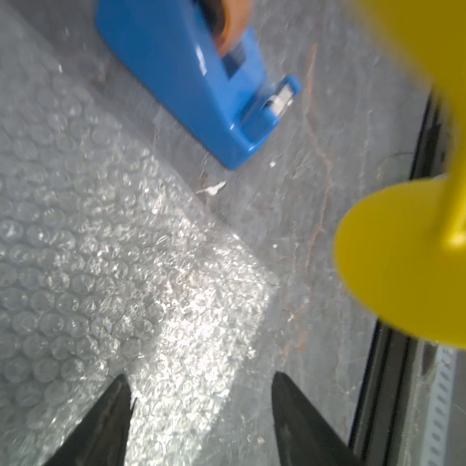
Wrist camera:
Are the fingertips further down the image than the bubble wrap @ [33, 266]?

yes

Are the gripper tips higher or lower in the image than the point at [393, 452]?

higher

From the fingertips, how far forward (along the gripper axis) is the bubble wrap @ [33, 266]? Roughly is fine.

4 centimetres

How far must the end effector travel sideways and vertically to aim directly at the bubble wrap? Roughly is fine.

left by 8 centimetres, up by 2 centimetres

